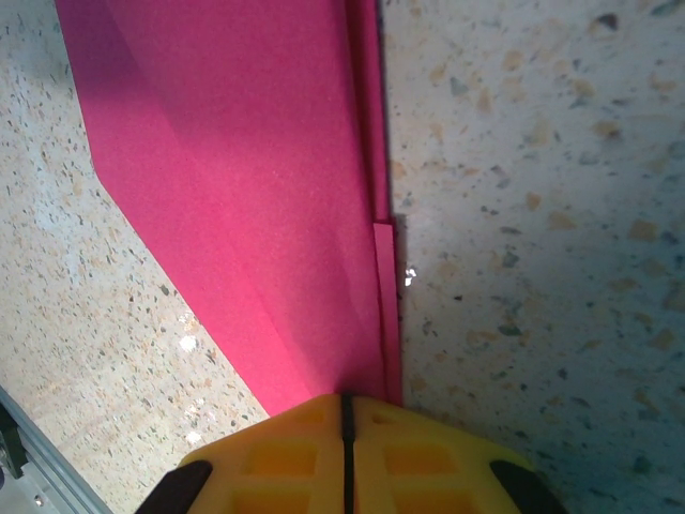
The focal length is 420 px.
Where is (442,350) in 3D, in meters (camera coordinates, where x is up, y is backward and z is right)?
(-0.016, -0.074, 0.017)

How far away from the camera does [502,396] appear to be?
7.0 cm

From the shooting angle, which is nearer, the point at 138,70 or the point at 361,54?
the point at 361,54

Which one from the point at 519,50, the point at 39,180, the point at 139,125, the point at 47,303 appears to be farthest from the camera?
the point at 47,303

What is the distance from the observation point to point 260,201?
83 millimetres

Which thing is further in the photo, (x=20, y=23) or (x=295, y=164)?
(x=20, y=23)

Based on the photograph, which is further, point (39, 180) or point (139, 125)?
point (39, 180)

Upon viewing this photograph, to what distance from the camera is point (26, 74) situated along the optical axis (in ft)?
0.425

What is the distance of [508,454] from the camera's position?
0.068m

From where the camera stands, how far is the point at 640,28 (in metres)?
0.046

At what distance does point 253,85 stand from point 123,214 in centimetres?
6.9

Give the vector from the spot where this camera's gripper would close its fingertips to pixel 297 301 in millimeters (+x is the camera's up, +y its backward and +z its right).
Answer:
(26, 6, -11)

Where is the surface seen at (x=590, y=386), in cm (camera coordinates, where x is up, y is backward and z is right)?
(-1.8, -6.1, 3.6)

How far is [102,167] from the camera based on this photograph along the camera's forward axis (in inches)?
4.67

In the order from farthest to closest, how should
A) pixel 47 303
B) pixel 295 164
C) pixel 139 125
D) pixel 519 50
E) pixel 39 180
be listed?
pixel 47 303 > pixel 39 180 > pixel 139 125 > pixel 295 164 > pixel 519 50

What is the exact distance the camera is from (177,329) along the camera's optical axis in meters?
0.127

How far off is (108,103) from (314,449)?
98mm

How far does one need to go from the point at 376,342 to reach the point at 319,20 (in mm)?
55

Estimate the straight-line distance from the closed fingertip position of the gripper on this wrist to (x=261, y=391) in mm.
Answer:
28

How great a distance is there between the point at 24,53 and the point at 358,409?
5.64 inches

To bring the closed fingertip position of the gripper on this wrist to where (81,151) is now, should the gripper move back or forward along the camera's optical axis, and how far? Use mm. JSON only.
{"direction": "forward", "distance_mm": 33}

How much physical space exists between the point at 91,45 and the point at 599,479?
0.457 ft

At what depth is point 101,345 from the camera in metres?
0.168

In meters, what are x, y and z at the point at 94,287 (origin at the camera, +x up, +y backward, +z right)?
(-0.010, -0.153, -0.092)

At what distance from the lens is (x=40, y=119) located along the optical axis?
0.441 ft

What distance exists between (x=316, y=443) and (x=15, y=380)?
30.5 cm

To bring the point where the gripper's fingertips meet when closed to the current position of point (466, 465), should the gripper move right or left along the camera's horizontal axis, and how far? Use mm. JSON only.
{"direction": "right", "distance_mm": 16}
